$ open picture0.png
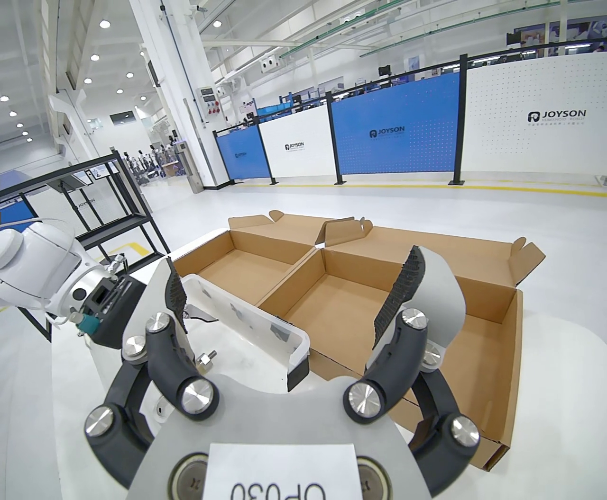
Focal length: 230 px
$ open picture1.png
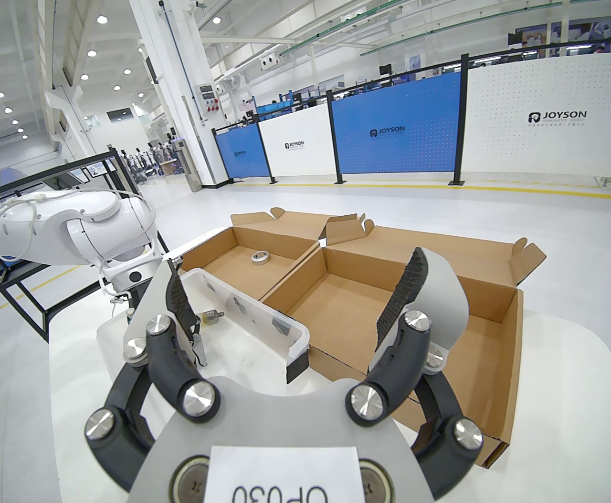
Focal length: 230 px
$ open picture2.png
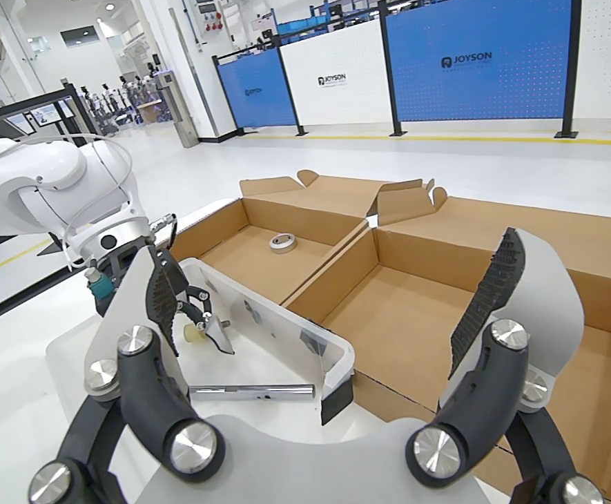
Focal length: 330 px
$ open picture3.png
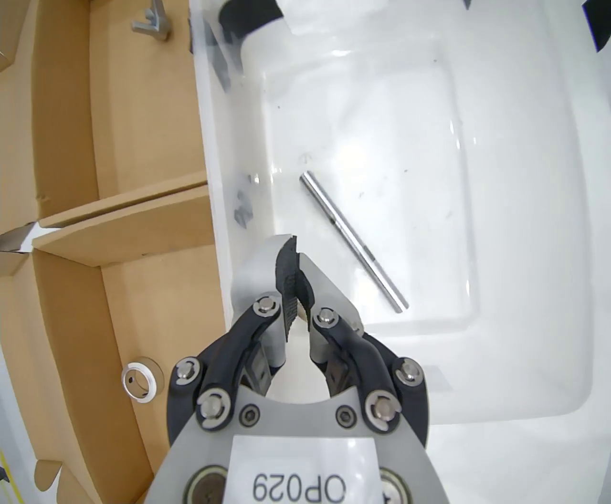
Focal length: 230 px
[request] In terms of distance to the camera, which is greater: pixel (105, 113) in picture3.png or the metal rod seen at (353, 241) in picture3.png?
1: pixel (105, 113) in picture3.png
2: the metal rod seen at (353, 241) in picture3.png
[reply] 1
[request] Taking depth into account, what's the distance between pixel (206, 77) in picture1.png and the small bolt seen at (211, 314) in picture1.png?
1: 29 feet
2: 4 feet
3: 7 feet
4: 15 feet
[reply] 4
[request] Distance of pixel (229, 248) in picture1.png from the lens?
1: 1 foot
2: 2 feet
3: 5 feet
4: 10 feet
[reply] 2
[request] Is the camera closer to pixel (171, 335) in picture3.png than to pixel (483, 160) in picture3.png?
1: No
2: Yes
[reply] 1
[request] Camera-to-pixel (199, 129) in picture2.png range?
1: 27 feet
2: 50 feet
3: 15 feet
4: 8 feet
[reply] 3
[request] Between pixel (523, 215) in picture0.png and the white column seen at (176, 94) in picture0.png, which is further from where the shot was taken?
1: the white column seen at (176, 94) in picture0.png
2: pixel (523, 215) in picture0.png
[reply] 1
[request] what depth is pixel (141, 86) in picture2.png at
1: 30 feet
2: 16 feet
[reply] 2
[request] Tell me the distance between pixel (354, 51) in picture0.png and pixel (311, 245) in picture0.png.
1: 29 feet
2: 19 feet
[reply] 2
